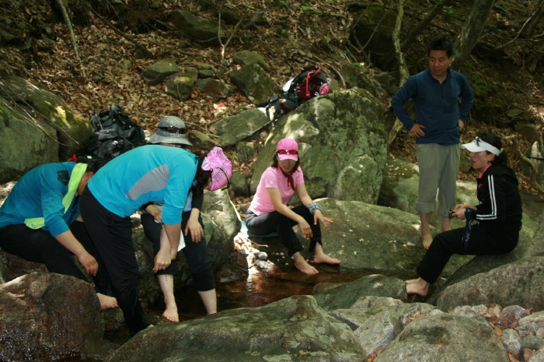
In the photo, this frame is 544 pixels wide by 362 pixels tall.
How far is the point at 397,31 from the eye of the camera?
11.0 meters

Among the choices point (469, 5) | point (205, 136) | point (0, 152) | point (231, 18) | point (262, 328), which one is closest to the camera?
point (262, 328)

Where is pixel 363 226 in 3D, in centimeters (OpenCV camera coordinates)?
(121, 61, 601)

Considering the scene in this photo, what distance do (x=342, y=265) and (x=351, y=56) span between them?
25.5 feet

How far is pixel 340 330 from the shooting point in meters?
2.71

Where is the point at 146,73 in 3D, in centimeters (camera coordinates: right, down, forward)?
(-236, -202, 855)

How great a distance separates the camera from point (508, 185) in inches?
162

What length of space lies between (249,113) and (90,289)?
531 centimetres

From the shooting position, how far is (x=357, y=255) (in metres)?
5.55

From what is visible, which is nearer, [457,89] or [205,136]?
[457,89]

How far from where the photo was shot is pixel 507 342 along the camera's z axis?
2609mm

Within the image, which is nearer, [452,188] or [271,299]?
[271,299]

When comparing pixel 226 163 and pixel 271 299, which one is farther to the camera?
pixel 271 299

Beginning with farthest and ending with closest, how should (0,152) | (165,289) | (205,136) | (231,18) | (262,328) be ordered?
(231,18) > (205,136) > (0,152) > (165,289) > (262,328)

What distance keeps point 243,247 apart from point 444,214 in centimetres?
254

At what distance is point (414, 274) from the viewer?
529 cm

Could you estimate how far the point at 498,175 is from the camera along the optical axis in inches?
162

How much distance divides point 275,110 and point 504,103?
8.02m

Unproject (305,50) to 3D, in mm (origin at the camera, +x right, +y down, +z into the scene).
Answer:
(815, -3127, 10969)

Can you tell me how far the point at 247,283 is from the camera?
5.06 meters

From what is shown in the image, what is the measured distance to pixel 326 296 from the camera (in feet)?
14.6

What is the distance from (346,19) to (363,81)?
2.68 metres

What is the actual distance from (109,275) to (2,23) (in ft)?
19.7
